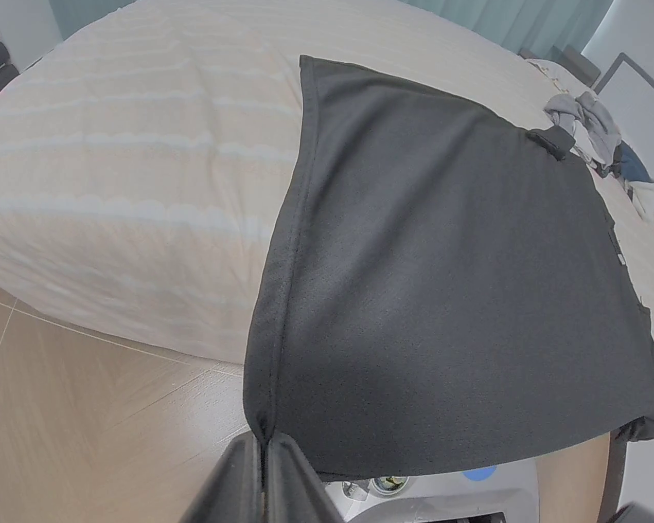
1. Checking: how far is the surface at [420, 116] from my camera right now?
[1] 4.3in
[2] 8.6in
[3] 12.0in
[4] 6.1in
[3] 12.0in
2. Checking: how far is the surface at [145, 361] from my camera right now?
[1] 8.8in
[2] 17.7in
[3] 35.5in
[2] 17.7in
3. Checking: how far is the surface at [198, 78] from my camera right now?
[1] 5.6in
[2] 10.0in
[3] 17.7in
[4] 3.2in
[2] 10.0in
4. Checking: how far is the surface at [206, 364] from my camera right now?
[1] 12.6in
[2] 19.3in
[2] 19.3in
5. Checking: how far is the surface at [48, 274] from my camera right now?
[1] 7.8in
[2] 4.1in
[1] 7.8in
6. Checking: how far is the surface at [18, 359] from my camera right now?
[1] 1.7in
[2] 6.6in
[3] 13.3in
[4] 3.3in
[3] 13.3in
